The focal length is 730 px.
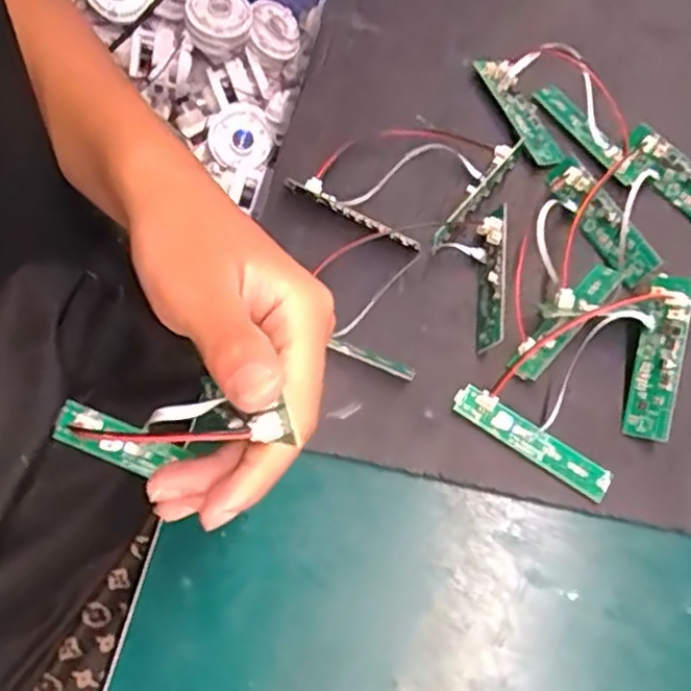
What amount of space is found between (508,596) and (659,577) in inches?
2.85

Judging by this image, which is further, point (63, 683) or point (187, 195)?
point (63, 683)

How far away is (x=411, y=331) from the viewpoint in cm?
39.0

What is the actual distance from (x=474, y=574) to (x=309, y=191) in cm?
22.1

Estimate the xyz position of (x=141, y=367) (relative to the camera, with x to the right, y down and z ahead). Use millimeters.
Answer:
(-111, 12, 394)

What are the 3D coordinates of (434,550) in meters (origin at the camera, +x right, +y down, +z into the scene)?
(0.043, 0.100, 0.352)

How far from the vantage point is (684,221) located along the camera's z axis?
408 millimetres

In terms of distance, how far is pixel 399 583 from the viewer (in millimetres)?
347

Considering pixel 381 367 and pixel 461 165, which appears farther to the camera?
pixel 461 165

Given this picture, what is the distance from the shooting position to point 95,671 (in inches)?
15.72

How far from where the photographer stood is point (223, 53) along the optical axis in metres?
0.784

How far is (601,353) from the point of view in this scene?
385 mm

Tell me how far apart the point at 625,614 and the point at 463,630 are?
0.076 metres

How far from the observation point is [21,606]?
385 mm

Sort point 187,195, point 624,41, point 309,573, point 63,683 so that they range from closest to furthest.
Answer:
point 187,195
point 309,573
point 63,683
point 624,41

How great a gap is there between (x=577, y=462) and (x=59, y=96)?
0.968ft

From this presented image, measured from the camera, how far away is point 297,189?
411 millimetres

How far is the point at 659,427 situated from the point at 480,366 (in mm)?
91

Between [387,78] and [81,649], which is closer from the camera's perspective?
[81,649]

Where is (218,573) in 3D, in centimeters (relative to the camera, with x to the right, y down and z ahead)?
(-6.1, 10.9, 34.6)

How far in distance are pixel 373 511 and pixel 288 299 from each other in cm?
14.6

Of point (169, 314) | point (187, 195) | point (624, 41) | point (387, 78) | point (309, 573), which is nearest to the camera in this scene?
point (169, 314)

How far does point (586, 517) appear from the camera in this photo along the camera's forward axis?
1.159ft
